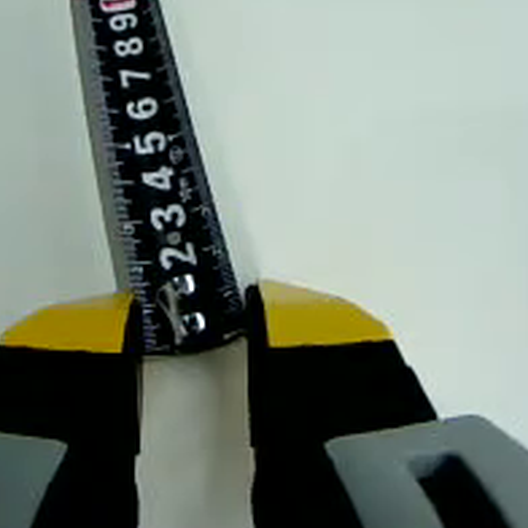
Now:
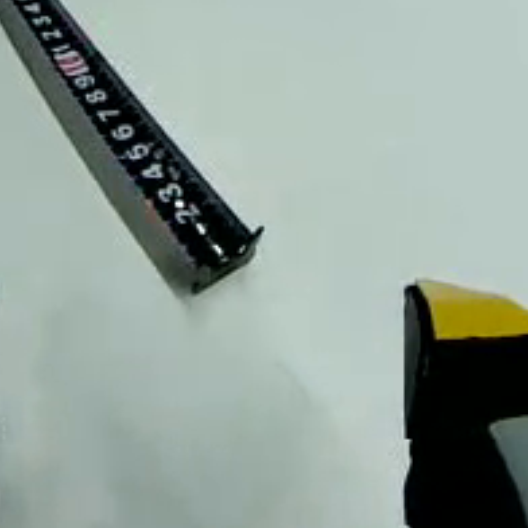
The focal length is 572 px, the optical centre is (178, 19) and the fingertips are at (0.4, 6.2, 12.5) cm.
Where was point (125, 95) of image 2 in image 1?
[163, 53]
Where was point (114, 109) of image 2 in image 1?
[145, 70]
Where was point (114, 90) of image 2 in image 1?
[155, 41]
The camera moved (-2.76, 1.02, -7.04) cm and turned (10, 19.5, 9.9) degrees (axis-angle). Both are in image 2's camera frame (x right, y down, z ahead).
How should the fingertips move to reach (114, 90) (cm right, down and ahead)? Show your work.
In image 1: (155, 41)
Lens distortion: small
With the camera's turn undone = (155, 41) rotated by (-10, -19.5, -9.9) degrees = (-39, 171)
Parallax in x = -39 - 114 = -153 px
Pixels from centre = -39 - 178 = -217 px
Depth = (focal length × move right - pixels from centre × move ahead) / parallax = (572 × (-2.76) - (-217) × (-7.04)) / (-153) = (-1578.72 - 1527.68) / (-153) = -3106.4 / (-153) = 20.3 cm
Right of the camera = (x - centre x) × depth / focal length = (114 - 178) × 20.3 / 572 = -2.3 cm
Down from the camera = (y - centre y) × depth / focal length = (90 - 19) × 20.3 / 572 = 2.5 cm
Offset = (right, down, depth) - fingertips = (-2.3, 2.5, 20.3) - (0.4, 6.2, 12.5) = (-2.7, -3.7, 7.8) cm
Would the fingertips close on that exact spot? no
